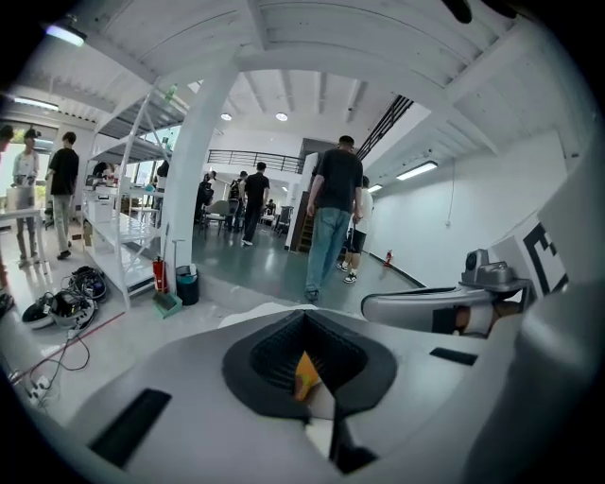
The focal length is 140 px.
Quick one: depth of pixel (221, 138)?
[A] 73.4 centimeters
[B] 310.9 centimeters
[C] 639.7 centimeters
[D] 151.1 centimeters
[C] 639.7 centimeters
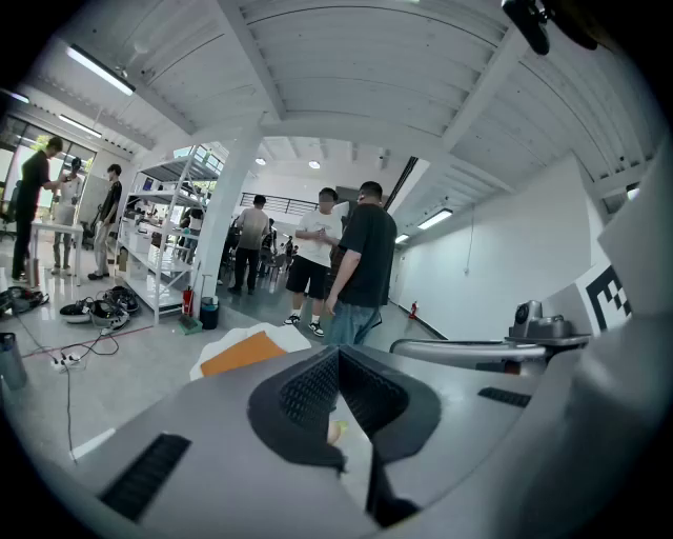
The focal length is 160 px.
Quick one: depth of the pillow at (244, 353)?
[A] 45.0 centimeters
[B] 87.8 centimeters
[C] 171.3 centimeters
[B] 87.8 centimeters
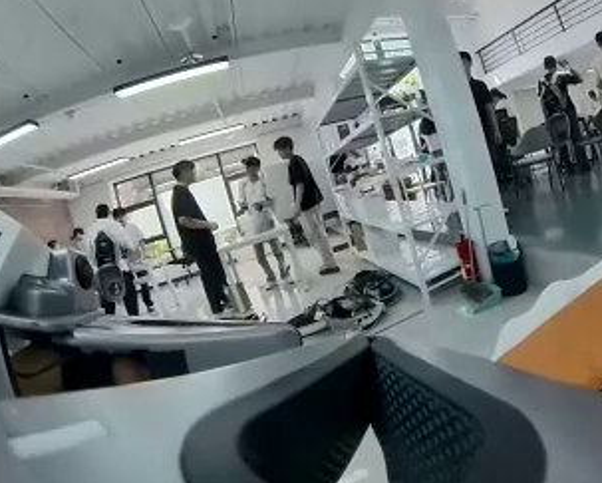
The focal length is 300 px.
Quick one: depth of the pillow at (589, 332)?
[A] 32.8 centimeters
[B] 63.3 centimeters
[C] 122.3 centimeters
[B] 63.3 centimeters
